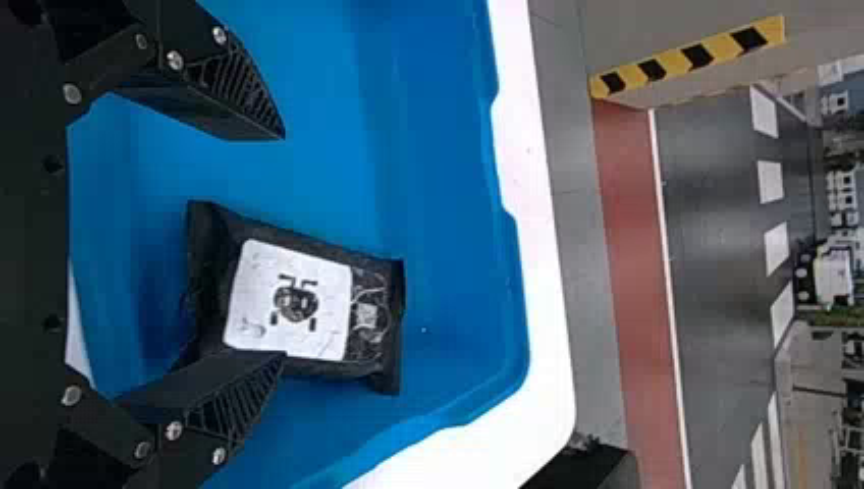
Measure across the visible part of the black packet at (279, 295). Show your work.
Actual size ≈ 12.3 cm
Endpoints: (190, 283), (402, 312)
Size in the image = √((402 − 190)² + (312 − 283)²) = 214 px
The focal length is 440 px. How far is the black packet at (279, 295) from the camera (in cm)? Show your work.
Distance from the camera = focal length × actual size / size in the image = 440 × 12.3 / 214 = 25.3 cm
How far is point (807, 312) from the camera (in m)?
6.901
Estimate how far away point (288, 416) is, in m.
0.242
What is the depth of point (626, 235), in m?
2.575
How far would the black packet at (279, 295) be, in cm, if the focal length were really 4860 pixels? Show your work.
Distance from the camera = focal length × actual size / size in the image = 4860 × 12.3 / 214 = 279.3 cm
